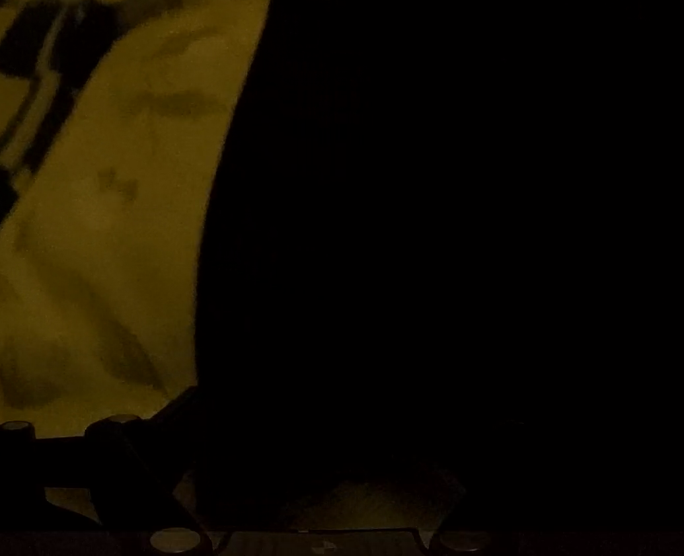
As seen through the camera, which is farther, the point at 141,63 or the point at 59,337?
the point at 141,63

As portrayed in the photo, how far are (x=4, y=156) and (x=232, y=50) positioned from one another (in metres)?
0.130

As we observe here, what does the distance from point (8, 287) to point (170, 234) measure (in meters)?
0.073

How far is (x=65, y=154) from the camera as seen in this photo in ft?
0.645

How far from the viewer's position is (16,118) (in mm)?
214

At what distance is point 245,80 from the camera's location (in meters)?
0.186

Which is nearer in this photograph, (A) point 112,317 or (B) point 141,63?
(A) point 112,317

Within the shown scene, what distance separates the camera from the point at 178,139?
0.575ft

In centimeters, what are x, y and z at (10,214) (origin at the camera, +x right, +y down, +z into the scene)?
(-14.6, -2.8, 18.4)

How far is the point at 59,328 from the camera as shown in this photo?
0.165 meters

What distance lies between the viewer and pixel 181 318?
16.9cm

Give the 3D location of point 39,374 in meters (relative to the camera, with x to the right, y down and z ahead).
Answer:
(-0.115, 0.037, 0.163)

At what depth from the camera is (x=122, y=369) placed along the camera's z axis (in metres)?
0.167

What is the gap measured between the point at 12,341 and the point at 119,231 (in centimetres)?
6.3

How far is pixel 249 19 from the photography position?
0.685 feet

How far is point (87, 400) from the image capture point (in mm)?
165

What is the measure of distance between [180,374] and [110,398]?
0.098 feet

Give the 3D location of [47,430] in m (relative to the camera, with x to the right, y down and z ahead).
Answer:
(-0.114, 0.060, 0.163)

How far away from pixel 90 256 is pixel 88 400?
5.4 centimetres

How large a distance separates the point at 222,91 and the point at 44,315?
0.111 metres

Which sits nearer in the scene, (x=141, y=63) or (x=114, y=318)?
(x=114, y=318)
